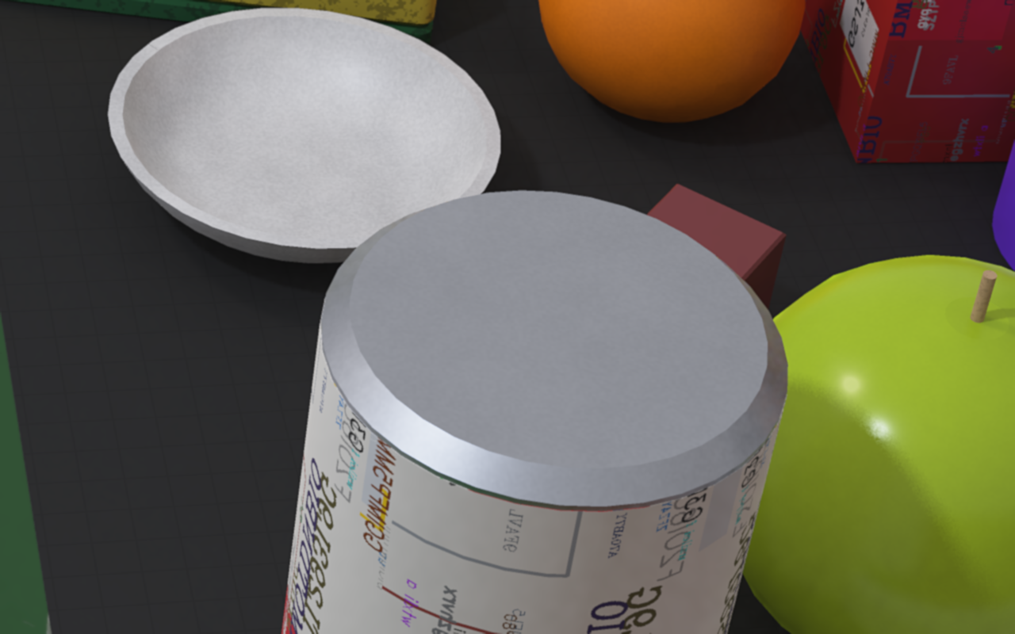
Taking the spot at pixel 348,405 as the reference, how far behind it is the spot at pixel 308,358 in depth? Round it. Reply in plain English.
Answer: The distance from the camera to the spot at pixel 308,358 minus the distance to the spot at pixel 348,405 comes out to 17 centimetres.
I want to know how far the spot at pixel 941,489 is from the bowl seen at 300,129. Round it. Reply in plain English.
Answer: As the crow flies, the spot at pixel 941,489 to the bowl seen at 300,129 is 20 centimetres.
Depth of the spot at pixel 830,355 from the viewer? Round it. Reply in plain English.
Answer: The picture puts the spot at pixel 830,355 at a depth of 58 centimetres.
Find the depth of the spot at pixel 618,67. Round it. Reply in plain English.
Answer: The camera's distance to the spot at pixel 618,67 comes out to 71 centimetres.
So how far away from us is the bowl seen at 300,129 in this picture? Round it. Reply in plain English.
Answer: The z-distance from the camera to the bowl seen at 300,129 is 71 centimetres.
